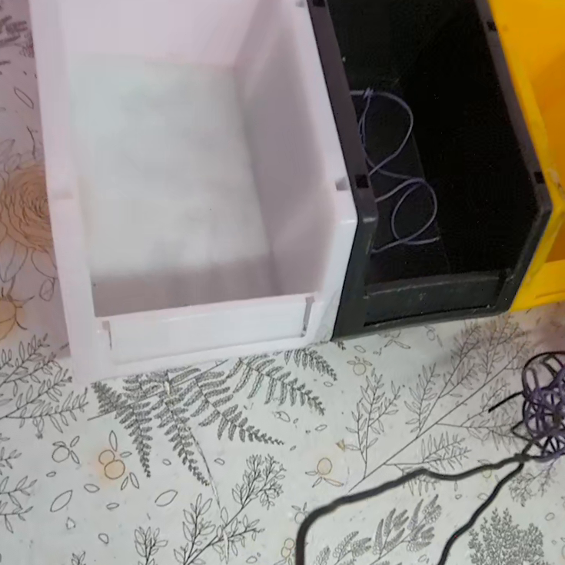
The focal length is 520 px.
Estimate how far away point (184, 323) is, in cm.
21.8
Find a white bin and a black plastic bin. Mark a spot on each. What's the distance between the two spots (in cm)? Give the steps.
White bin: pixel (195, 171), depth ≈ 28.5 cm
Black plastic bin: pixel (400, 18), depth ≈ 30.6 cm
Offset across the image ≈ 14.9 cm
Depth offset = 30.6 − 28.5 = 2.1 cm
Total distance = √(offset across the image² + depth offset²) = √(14.9² + 2.1²) = 15.0 cm
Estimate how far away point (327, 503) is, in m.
0.265
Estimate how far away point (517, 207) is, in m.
0.278
